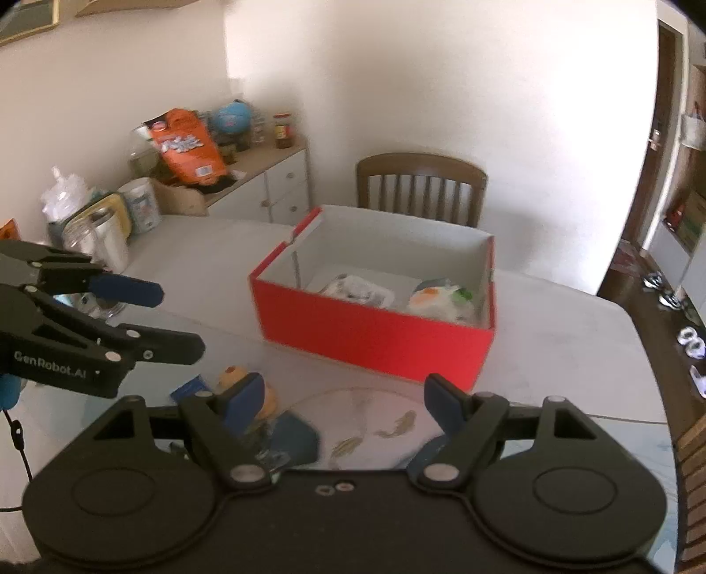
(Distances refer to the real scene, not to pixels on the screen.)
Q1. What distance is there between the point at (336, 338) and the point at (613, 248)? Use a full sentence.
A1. The direct distance between the point at (336, 338) and the point at (613, 248) works out to 1.240m.

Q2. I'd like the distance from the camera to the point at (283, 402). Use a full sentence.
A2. The distance between the lens and the point at (283, 402) is 0.365m.

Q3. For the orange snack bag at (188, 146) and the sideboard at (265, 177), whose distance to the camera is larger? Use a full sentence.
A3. When the orange snack bag at (188, 146) and the sideboard at (265, 177) are compared by camera distance, the farther is the sideboard.

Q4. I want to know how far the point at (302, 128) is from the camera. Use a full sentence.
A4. Along the camera's viewing axis, the point at (302, 128) is 1.144m out.

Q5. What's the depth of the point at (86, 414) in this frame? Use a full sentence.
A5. From the viewpoint of this photo, the point at (86, 414) is 0.328m away.

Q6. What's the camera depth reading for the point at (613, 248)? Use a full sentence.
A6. From where the picture was taken, the point at (613, 248) is about 0.965m away.

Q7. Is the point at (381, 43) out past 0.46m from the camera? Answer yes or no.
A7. yes

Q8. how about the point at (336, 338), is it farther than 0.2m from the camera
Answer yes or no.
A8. yes

